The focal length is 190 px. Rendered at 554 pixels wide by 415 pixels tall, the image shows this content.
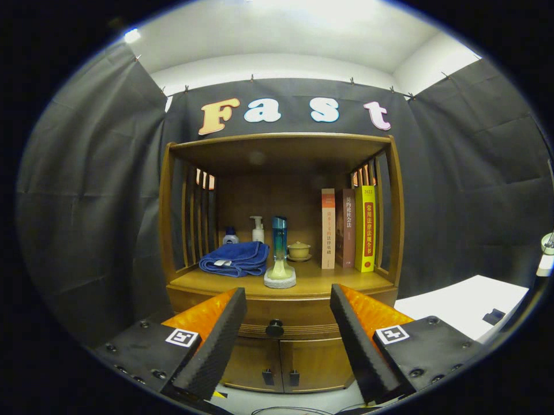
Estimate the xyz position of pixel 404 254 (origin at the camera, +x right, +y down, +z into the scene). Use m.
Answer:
(0.717, 0.299, 0.862)

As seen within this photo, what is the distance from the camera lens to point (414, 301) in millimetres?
429

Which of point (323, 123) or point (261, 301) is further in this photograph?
point (323, 123)

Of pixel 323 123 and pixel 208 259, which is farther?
pixel 323 123

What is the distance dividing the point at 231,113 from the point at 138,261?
1.274 meters

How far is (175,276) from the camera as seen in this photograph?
425 millimetres

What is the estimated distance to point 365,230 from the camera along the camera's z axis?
1.588ft

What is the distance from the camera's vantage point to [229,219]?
77.3 centimetres

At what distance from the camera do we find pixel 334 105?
1.094m

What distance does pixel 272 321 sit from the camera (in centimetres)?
34.0

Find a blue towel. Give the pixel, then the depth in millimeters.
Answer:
(235, 259), 519 millimeters

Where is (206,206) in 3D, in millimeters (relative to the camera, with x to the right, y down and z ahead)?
(-266, -6, 683)

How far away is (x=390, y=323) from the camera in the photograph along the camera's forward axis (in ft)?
0.230

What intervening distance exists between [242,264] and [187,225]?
0.218 m

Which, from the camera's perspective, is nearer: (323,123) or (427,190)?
(427,190)

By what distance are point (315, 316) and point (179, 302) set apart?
13.09 inches

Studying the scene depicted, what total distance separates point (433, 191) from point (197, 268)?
52.18 inches

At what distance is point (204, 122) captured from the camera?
1.190m
